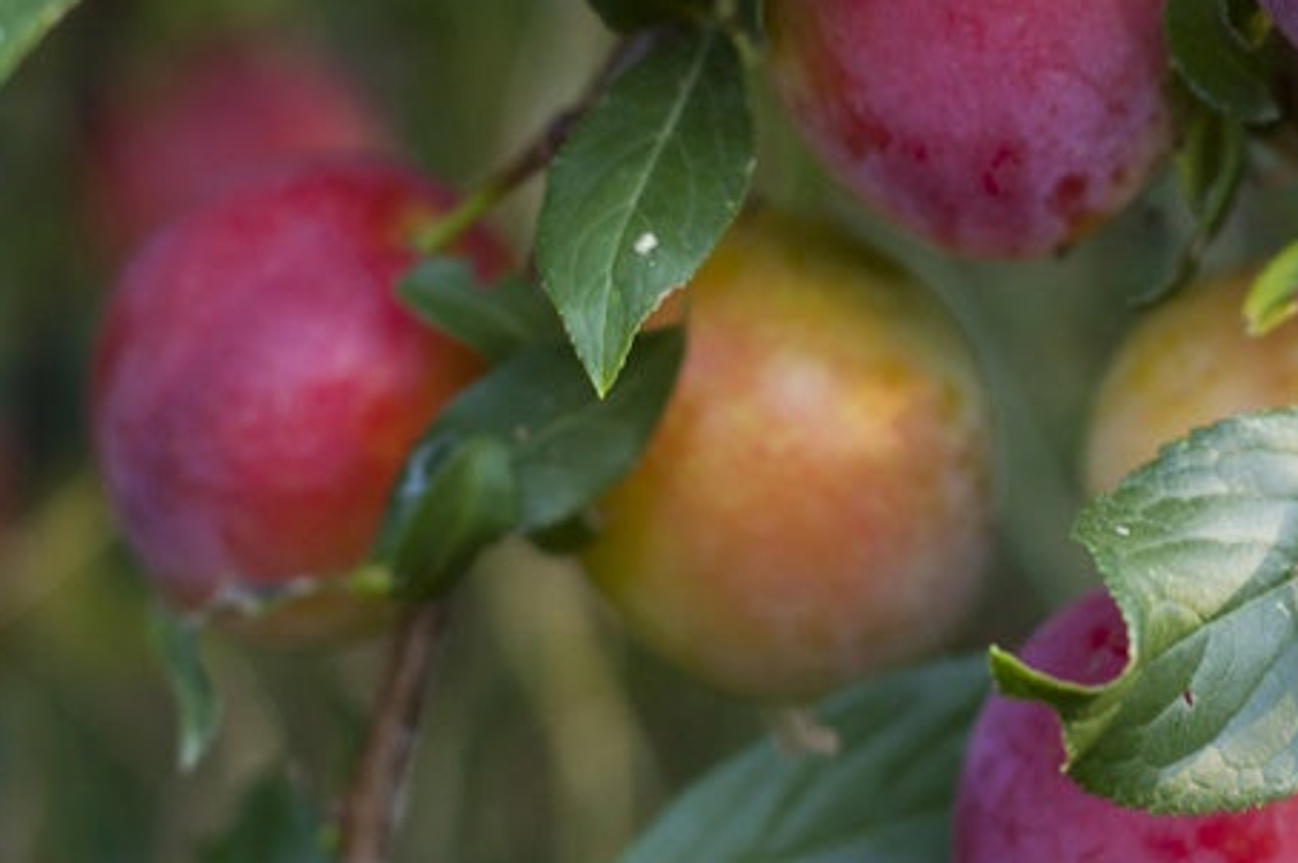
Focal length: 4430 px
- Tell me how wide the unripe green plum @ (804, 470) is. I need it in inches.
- 1.2 inches
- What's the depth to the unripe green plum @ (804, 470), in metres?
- 0.368 metres
